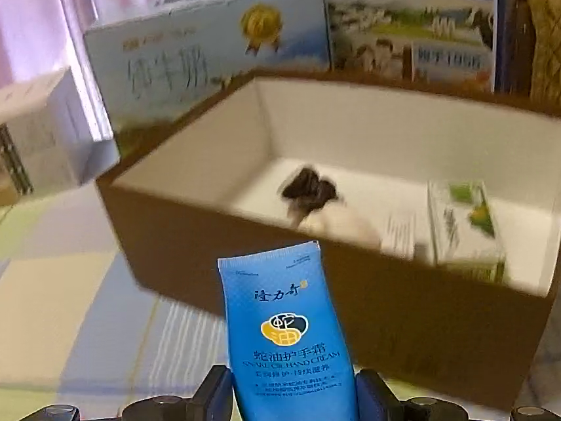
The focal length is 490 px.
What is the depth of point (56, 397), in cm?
35.9
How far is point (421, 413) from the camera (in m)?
0.098
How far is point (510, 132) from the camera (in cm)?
41.8
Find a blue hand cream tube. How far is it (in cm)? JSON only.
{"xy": [291, 353], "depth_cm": 13.2}
